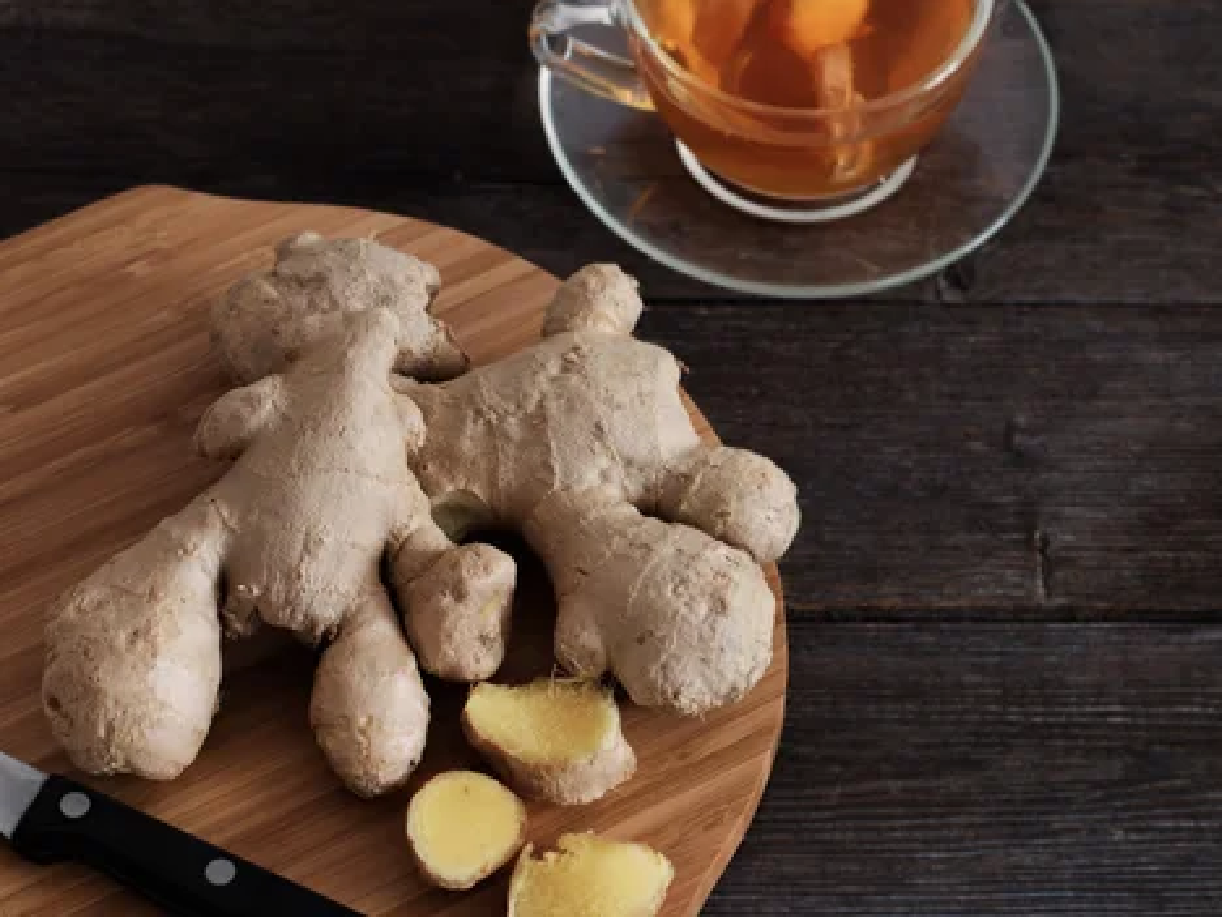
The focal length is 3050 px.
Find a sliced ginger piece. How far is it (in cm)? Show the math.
Location: (552, 738)
Opposite edges: (463, 709), (635, 766)
Apparent size = sqrt((635 - 463)^2 + (766 - 709)^2) = 181 px
Physical size ≈ 4.3 cm
Depth = focal length * physical size / apparent size = 3050 * 4.3 / 181 = 72.5 cm
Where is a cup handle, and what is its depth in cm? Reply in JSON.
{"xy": [583, 53], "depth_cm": 90.1}
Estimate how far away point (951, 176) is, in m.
0.918
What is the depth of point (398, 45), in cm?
94.8
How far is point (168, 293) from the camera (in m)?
0.827
